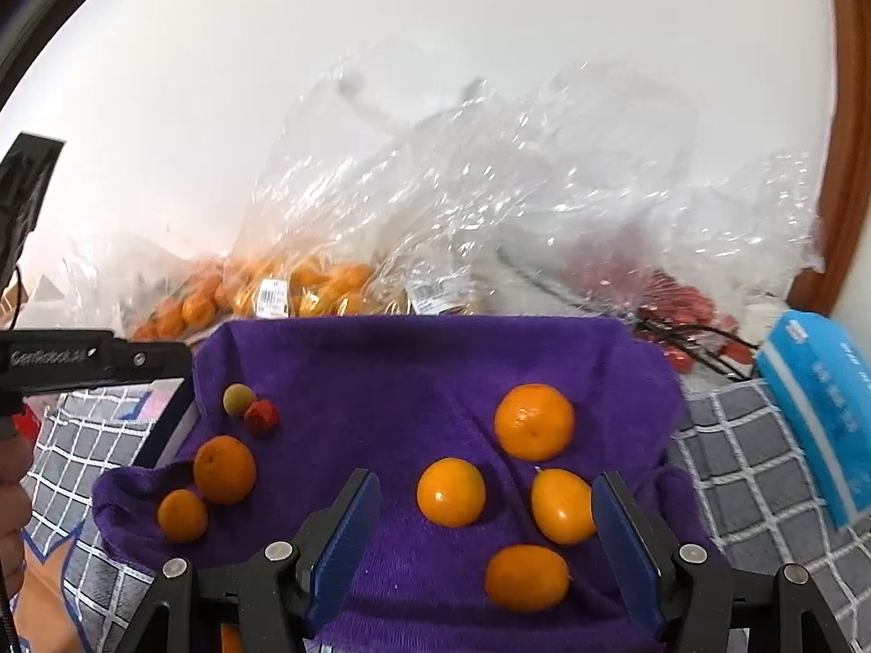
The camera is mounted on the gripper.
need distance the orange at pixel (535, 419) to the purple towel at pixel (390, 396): 10.6 cm.
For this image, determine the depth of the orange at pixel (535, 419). 19.4 cm.
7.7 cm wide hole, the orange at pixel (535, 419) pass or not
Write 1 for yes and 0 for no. 1
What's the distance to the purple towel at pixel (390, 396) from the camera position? 25.1 cm.
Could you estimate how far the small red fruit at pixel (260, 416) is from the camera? 21.5 cm.
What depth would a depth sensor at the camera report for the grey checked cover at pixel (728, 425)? 22.3 cm.
